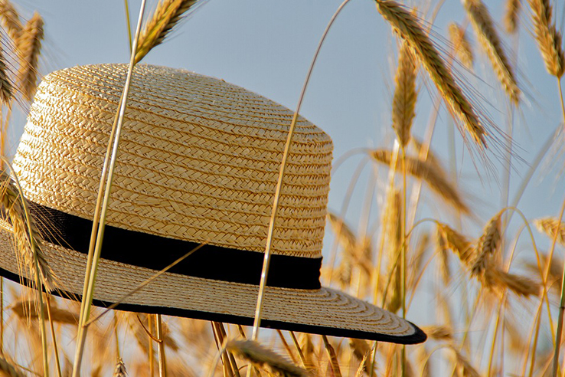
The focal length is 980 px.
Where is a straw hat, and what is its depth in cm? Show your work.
Pixel: (178, 202)
Edge pixels: (21, 141), (423, 332)
Apparent size = sqrt((423 - 21)^2 + (332 - 141)^2) = 445 px
True size ≈ 25.4 cm
Depth = focal length * true size / apparent size = 980 * 25.4 / 445 = 55.9 cm
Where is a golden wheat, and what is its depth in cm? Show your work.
Pixel: (404, 95)
Edge pixels: (402, 146), (406, 44)
Apparent size = sqrt((406 - 402)^2 + (146 - 44)^2) = 102 px
True size ≈ 7.1 cm
Depth = focal length * true size / apparent size = 980 * 7.1 / 102 = 68.2 cm
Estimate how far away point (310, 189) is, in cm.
59.0
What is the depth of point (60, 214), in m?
0.550
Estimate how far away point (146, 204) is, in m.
0.551
